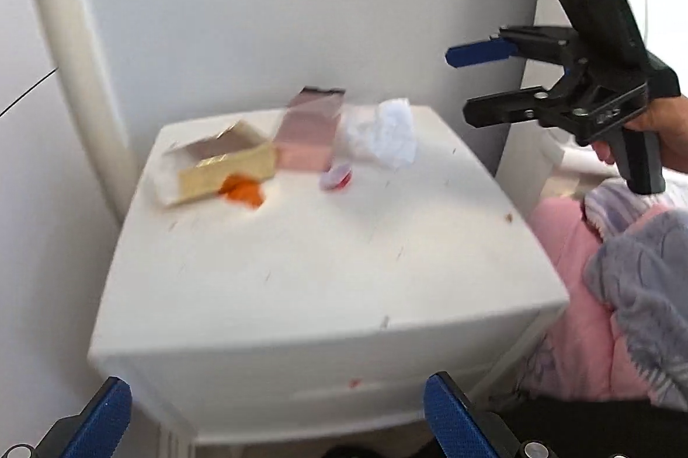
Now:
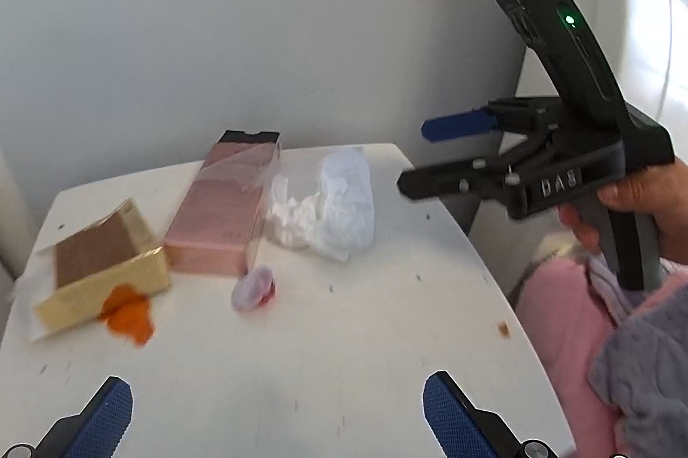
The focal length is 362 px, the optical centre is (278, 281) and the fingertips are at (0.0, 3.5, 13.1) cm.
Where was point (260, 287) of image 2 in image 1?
[342, 174]
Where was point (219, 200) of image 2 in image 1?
[308, 123]
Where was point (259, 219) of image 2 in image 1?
[338, 136]
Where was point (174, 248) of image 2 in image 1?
[280, 149]
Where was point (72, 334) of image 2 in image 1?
[197, 203]
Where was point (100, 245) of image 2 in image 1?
[224, 143]
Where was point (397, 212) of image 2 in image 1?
[431, 145]
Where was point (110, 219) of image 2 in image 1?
[225, 133]
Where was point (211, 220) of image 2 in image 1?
[304, 134]
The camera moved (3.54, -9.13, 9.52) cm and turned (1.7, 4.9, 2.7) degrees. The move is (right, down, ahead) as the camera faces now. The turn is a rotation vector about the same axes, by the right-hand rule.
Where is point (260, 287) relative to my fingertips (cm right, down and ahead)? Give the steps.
Match in image 1: (342, 174)
Lens distortion: small
With the camera's turn undone = (342, 174) rotated by (-1.7, -4.9, -2.7) degrees = (305, 185)
Parallax in y = 185 - 287 = -102 px
Pixels from centre = 185 - 281 = -96 px
Depth = (focal length * move down - pixels from centre * move ahead) / parallax = (362 * (-9.13) - (-96) * 9.52) / (-102) = (-3305.06 - (-913.92)) / (-102) = -2391.14 / (-102) = 23.4 cm
Right of the camera = (x - centre x) * depth / focal length = (260 - 278) * 23.4 / 362 = -1.2 cm
Down from the camera = (y - centre y) * depth / focal length = (287 - 281) * 23.4 / 362 = 0.4 cm
From the fingertips = (right, down, depth) - fingertips = (-1.2, 0.4, 23.4) - (0.0, 3.5, 13.1) = (-1.2, -3.1, 10.3) cm
If I closed now, would that point be between the fingertips? no
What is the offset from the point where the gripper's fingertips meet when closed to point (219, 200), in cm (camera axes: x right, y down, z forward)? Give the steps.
Match in image 1: (308, 123)
Lens distortion: too large to triangulate
Depth by eye: about 25.2 cm
Right of the camera: about -4.3 cm
Down from the camera: about -5.8 cm
From the fingertips = (right, down, depth) - fingertips = (-4.3, -5.8, 25.2) - (0.0, 3.5, 13.1) = (-4.3, -9.3, 12.1) cm
If I closed now, would that point be between the fingertips? no
